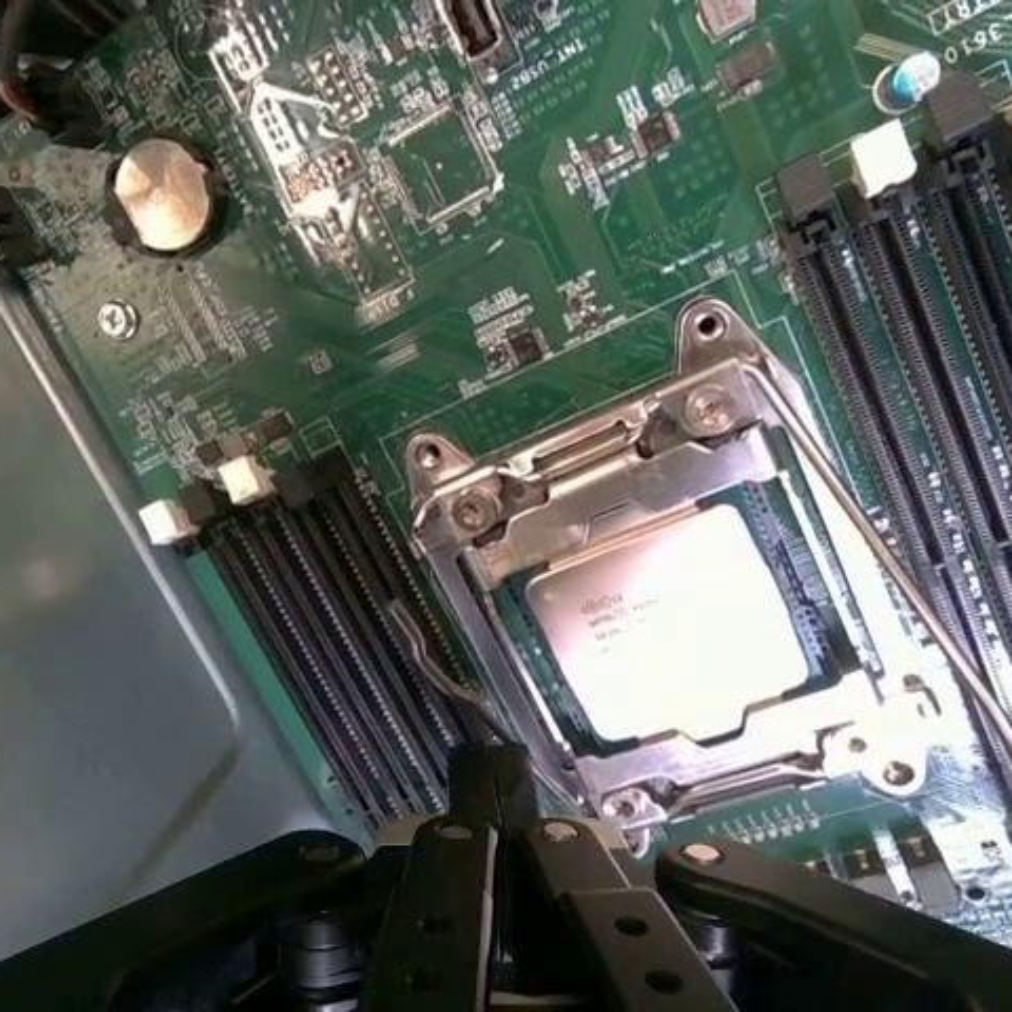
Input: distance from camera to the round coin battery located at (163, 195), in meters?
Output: around 0.154 m
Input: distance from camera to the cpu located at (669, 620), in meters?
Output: around 0.153 m
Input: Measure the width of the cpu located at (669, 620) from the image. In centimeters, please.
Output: around 4.2 cm
